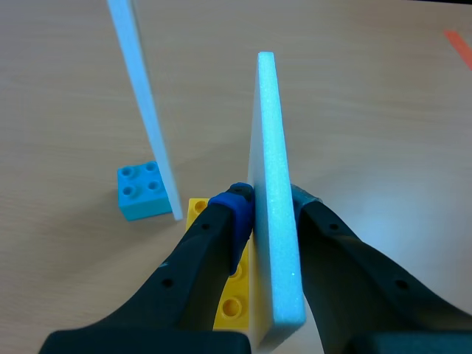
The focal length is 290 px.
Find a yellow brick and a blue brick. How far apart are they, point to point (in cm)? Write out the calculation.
Yellow brick: pixel (232, 299), depth ≈ 13.3 cm
Blue brick: pixel (144, 190), depth ≈ 18.6 cm
Difference across the image ≈ 7.6 cm
Depth difference = 18.6 − 13.3 = 5.3 cm
Straight-line distance = √(difference across the image² + depth difference²) = √(7.6² + 5.3²) = 9.3 cm
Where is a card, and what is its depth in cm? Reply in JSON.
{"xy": [274, 185], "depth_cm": 8.5}
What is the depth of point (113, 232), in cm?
19.4
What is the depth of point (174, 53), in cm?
32.2
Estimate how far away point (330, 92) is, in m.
0.293
